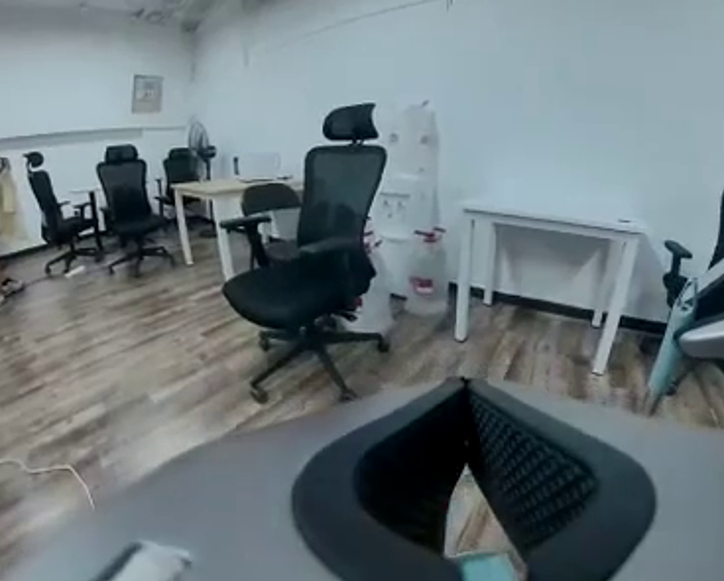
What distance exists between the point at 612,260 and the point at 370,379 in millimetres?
1513

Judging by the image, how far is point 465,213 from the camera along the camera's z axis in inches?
50.61

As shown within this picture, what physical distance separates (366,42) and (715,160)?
2557 millimetres

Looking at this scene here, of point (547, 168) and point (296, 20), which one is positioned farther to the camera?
point (296, 20)

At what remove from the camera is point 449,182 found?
1855 millimetres

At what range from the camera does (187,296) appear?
2270 mm

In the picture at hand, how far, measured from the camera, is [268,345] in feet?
5.435

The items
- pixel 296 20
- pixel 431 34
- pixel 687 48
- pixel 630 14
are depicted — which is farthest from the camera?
pixel 296 20

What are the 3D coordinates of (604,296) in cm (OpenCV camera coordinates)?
(145.4, 8.7, 141.5)

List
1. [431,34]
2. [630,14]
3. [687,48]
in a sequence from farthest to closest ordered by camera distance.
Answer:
[431,34]
[630,14]
[687,48]

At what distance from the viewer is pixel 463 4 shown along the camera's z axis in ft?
4.391

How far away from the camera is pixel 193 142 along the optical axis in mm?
3494

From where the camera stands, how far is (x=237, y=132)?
10.849ft

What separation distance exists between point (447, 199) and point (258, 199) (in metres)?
1.242

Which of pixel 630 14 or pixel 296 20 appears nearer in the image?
pixel 630 14

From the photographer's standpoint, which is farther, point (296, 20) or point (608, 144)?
point (296, 20)

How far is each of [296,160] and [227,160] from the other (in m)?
1.430

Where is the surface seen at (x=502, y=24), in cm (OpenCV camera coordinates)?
(74.9, -164.4, 124.1)

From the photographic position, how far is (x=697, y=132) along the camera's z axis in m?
0.762

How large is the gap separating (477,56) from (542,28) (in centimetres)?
45.1

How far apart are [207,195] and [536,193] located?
2256 mm

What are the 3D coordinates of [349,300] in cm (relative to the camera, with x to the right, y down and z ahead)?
(-5.0, 3.8, 118.0)

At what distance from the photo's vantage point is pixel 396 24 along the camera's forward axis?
1.682 metres
